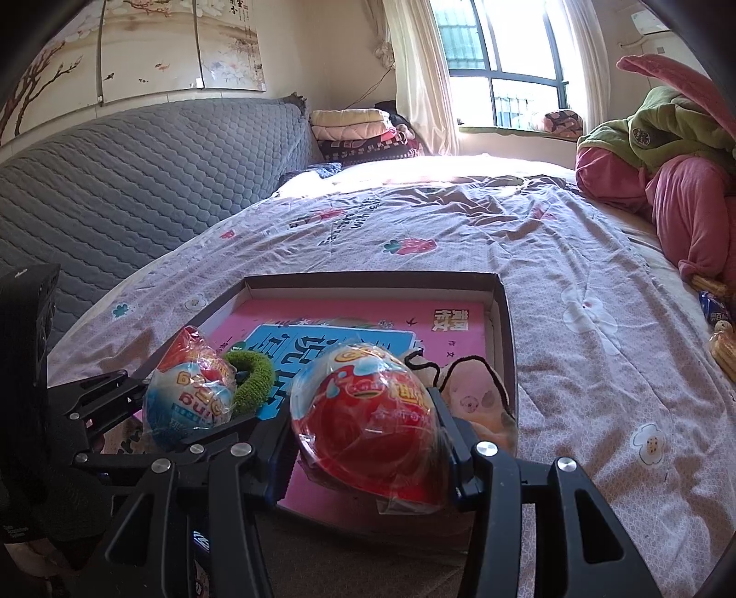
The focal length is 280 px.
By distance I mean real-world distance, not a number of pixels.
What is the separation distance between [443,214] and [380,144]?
1447mm

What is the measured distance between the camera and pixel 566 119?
1608mm

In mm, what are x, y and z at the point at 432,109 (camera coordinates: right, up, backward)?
(584, 1862, -1904)

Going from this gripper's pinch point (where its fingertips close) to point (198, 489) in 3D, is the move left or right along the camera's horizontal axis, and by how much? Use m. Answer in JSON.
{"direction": "left", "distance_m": 0.048}

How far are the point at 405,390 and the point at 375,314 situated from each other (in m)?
0.184

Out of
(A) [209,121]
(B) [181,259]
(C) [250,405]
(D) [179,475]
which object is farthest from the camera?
(A) [209,121]

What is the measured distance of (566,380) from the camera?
6.32 inches

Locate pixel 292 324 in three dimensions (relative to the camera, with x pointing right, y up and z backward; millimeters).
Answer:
(-74, -2, -282)

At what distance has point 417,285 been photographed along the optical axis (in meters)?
0.269

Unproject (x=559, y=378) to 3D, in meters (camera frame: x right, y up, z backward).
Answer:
(0.138, -0.040, -0.164)

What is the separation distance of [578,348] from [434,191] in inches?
21.36

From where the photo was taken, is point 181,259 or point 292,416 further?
point 181,259

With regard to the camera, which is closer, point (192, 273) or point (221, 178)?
point (192, 273)

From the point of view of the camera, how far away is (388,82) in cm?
189.1

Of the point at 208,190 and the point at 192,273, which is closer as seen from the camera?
the point at 192,273

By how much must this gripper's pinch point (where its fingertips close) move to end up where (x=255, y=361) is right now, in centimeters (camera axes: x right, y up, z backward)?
(-8.7, 0.6, -7.9)

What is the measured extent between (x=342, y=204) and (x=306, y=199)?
0.528 feet

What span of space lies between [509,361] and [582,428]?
0.226 feet

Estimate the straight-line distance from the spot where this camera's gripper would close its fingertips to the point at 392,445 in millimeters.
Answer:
54

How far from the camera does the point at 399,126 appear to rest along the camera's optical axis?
1713 millimetres

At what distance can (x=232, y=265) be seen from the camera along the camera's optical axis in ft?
1.446

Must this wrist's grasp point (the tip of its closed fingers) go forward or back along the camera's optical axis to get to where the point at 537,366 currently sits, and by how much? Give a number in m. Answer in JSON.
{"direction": "forward", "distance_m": 0.050}

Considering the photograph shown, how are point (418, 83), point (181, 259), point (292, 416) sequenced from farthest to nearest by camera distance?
point (418, 83) > point (181, 259) > point (292, 416)

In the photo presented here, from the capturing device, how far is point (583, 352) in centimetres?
17.5

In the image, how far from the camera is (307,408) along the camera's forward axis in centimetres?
8.5

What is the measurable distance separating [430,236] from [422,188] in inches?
11.37

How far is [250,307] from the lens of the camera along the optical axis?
33.2 cm
